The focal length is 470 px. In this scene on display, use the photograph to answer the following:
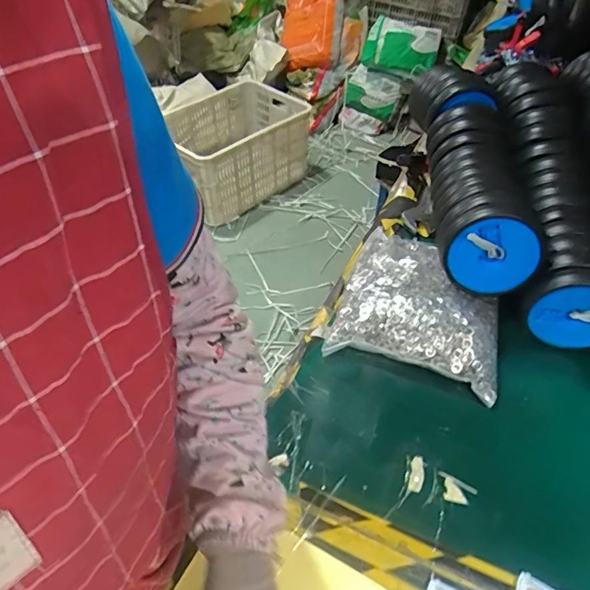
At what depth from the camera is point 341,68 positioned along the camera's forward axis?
94.34 inches

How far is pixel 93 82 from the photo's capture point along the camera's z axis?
202 mm

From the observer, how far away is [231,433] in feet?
1.135

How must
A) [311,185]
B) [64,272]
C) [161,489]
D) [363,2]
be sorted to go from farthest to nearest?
[363,2] > [311,185] > [161,489] > [64,272]

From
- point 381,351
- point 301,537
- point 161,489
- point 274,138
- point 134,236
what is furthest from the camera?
point 274,138

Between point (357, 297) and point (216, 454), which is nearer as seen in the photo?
point (216, 454)

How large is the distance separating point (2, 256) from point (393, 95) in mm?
2375

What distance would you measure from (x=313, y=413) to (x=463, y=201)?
1.258ft

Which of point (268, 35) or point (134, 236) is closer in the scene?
point (134, 236)

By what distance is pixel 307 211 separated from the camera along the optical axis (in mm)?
2017

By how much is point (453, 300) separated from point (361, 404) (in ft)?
0.661

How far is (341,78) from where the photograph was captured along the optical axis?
7.929 ft

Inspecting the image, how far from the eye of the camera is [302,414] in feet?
1.951

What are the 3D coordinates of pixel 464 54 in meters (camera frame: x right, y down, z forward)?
(0.767, -1.089, 2.108)

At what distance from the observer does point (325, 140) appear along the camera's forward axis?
8.149 feet

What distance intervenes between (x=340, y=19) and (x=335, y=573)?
2656 mm

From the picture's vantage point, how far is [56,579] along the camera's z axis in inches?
9.18

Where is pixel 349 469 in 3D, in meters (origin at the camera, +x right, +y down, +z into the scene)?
(0.064, 0.207, 0.551)

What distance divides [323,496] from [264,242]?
1.511m

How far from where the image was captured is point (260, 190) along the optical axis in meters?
2.024

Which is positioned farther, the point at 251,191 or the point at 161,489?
the point at 251,191

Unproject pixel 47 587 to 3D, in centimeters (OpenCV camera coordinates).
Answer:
(-12.2, 14.4, 23.0)

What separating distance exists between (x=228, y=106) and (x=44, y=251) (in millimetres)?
2317
